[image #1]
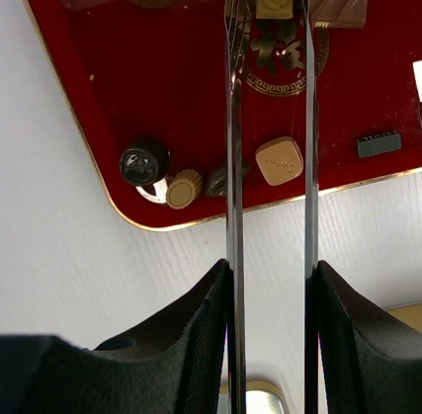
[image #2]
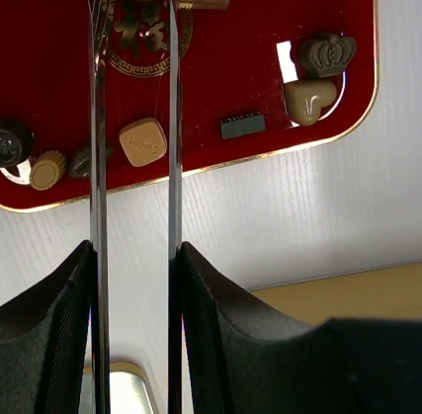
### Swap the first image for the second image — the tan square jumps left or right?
Left.

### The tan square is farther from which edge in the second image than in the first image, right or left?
Right.

